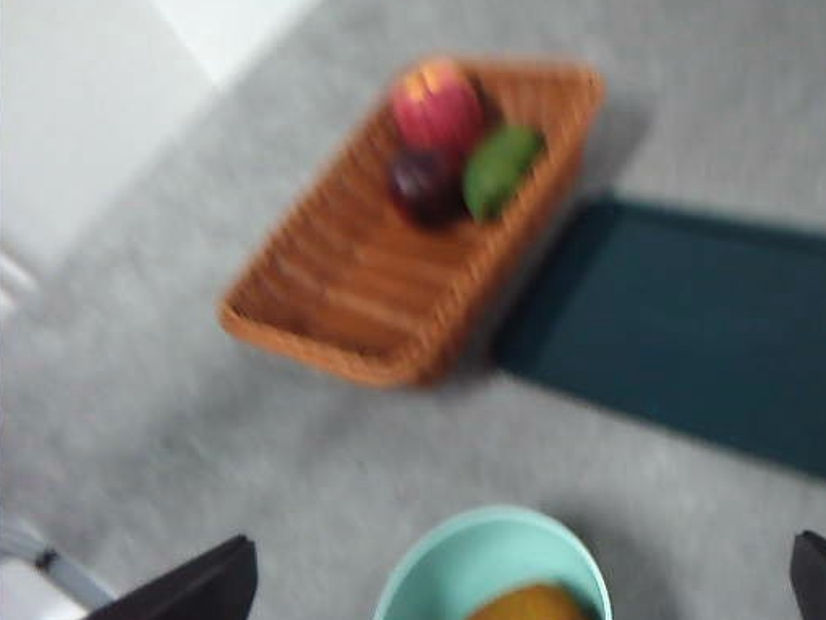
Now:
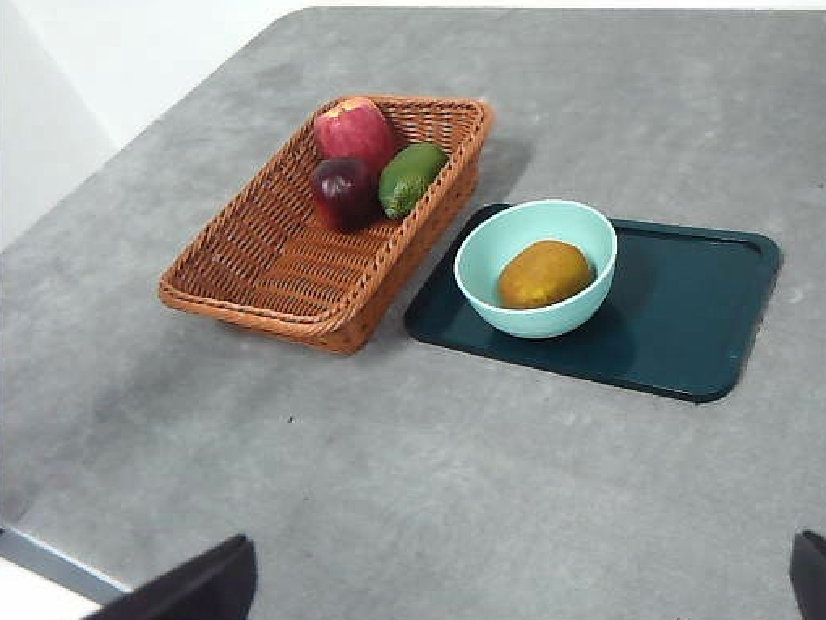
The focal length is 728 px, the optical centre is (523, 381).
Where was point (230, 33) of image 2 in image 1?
out of view
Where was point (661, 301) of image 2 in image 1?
[816, 343]
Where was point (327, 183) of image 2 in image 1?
[405, 182]
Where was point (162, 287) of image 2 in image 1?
[225, 314]
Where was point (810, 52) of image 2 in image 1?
out of view
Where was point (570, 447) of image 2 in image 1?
[690, 544]
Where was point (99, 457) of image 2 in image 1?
[166, 495]
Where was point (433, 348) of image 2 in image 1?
[525, 386]
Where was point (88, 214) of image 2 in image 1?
[166, 195]
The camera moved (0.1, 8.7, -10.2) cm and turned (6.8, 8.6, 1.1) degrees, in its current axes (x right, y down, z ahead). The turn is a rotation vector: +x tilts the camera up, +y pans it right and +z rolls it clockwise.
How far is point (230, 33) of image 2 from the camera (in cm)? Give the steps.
Same point in image 1: out of view, so can't triangulate
Depth ≈ 115.3 cm
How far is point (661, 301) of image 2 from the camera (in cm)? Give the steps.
Same point in image 1: (816, 343)
Lens distortion: small
With the camera's turn undone = (816, 343) rotated by (-6.8, -8.6, -1.1) degrees = (695, 425)
Shift in y = 425 - 301 = 124 px
Pixels from centre = 425 - 381 = 44 px
Depth = (focal length × move down - pixels from centre × move ahead) / shift = (728 × 8.7 - 44 × (-10.2)) / 124 = (6333.6 - (-448.8)) / 124 = 6782.4 / 124 = 54.7 cm
